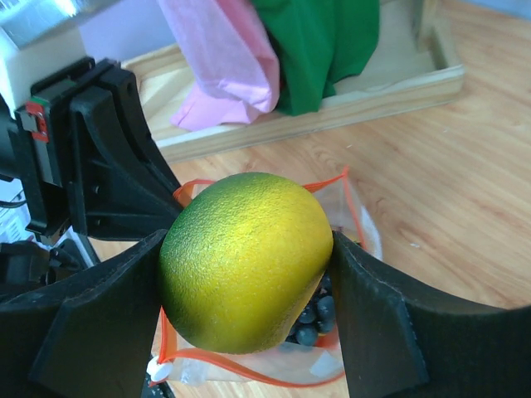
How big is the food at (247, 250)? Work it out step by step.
True size ≈ 7.1 cm
Edge pixels: (192, 343), (290, 180)
Size in pixels = sqrt((290 - 192)^2 + (343 - 180)^2) = 190 px
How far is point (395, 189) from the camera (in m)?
0.419
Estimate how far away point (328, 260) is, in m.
0.132
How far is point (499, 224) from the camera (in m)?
0.363
